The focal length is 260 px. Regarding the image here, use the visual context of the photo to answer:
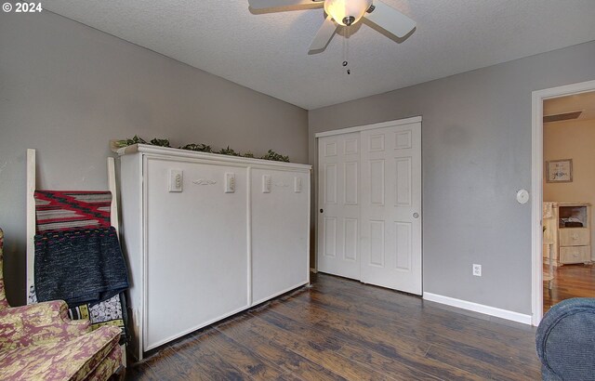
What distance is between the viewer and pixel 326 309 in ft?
8.67

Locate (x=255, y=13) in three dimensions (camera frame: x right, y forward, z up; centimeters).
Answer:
(-29, 181, 123)

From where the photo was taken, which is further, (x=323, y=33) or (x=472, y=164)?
(x=472, y=164)

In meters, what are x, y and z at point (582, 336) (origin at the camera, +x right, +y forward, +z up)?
(0.83, 0.76, -0.43)

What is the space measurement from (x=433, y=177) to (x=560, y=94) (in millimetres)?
1211

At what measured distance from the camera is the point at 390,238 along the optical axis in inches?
126

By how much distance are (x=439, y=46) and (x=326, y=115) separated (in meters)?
1.78

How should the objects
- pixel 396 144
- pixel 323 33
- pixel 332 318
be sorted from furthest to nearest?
pixel 396 144 > pixel 332 318 > pixel 323 33

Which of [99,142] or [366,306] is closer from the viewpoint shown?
[99,142]

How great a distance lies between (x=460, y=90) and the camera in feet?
8.95

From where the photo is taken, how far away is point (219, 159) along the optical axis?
2.30m

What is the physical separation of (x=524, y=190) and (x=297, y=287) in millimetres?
2529

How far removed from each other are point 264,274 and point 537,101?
3042 mm

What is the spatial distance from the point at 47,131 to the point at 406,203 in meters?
3.32

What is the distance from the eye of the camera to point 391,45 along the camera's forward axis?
223 centimetres

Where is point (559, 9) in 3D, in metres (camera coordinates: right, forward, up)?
(1.77, 1.76, 1.22)

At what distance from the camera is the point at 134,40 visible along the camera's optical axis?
2152 millimetres

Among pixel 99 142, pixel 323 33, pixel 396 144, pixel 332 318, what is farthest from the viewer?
pixel 396 144

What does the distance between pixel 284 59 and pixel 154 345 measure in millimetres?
2606

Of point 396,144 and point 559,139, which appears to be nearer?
point 396,144

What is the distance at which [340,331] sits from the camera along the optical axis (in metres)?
2.23

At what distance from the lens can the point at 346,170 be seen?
144 inches

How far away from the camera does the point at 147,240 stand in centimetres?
188
